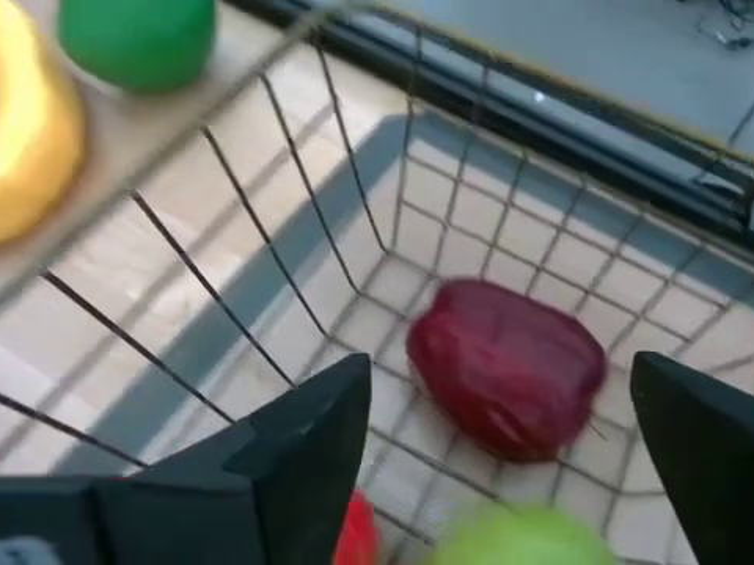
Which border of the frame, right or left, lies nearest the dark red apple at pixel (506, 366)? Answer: right
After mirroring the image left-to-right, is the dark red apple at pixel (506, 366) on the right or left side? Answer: left
